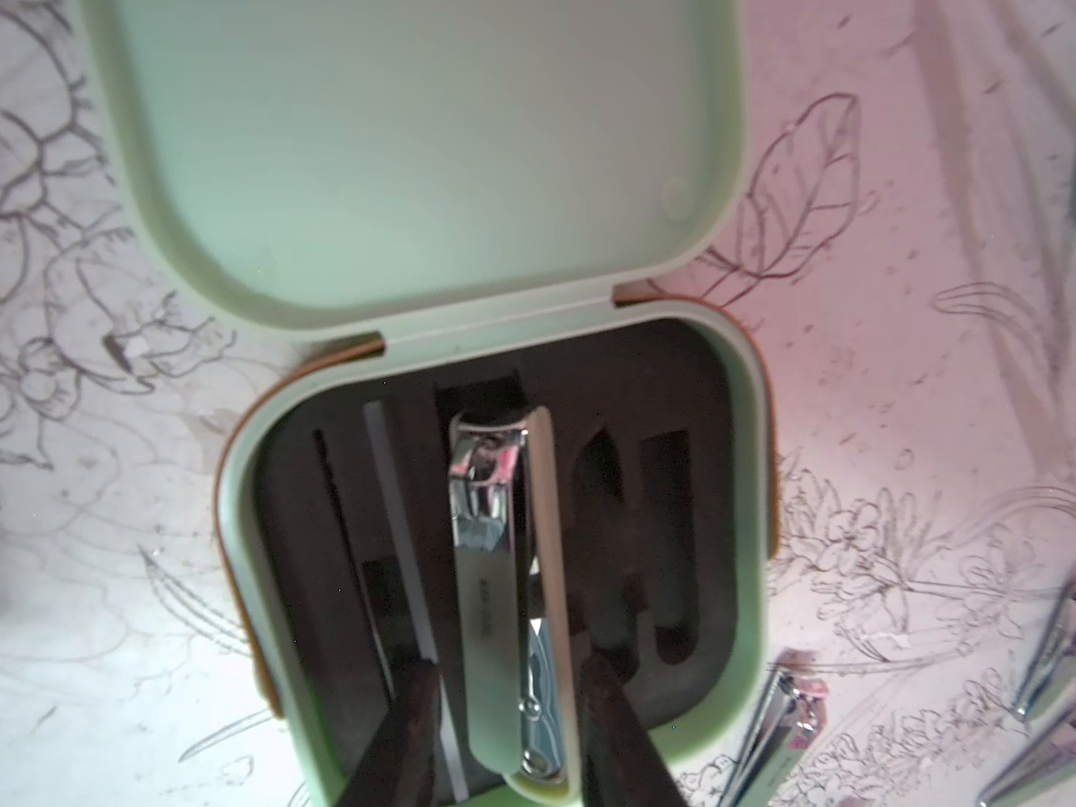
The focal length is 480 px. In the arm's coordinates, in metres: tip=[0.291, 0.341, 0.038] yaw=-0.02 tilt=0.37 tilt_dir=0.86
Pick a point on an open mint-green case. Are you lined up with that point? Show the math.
Open mint-green case: pixel (753, 469)
Spot straight below the gripper: (510, 676)
Error right in the image ≈ 0.059 m
Error up in the image ≈ 0.034 m
Image right, in the arm's axes = (cos(yaw), sin(yaw)) = (cos(-0.02), sin(-0.02)) = (1.000, -0.020)
Image up, in the arm's axes = (-sin(yaw), cos(yaw)) = (0.020, 1.000)
Move = error right * image right + error up * image up = 0.059 * (1.000, -0.020) + 0.034 * (0.020, 1.000) = (0.060, 0.033) m
New position = tip + move = (0.291, 0.341) + (0.060, 0.033) = (0.351, 0.374) m
Length of the move = sqrt(0.060^2 + 0.033^2) = 0.068 m
Lined up (within 0.02 m)? 0.068 >= 0.02, so no
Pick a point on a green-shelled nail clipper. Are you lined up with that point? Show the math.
Green-shelled nail clipper: pixel (487, 573)
Spot straight below the gripper: (510, 676)
Error right in the image ≈ -0.004 m
Error up in the image ≈ 0.021 m
Image right, in the arm's axes = (cos(yaw), sin(yaw)) = (cos(-0.02), sin(-0.02)) = (1.000, -0.020)
Image up, in the arm's axes = (-sin(yaw), cos(yaw)) = (0.020, 1.000)
Move = error right * image right + error up * image up = -0.004 * (1.000, -0.020) + 0.021 * (0.020, 1.000) = (-0.004, 0.021) m
New position = tip + move = (0.291, 0.341) + (-0.004, 0.021) = (0.287, 0.362) m
Length of the move = sqrt((-0.004)^2 + 0.021^2) = 0.021 m
Lined up (within 0.02 m)? 0.021 >= 0.02, so no
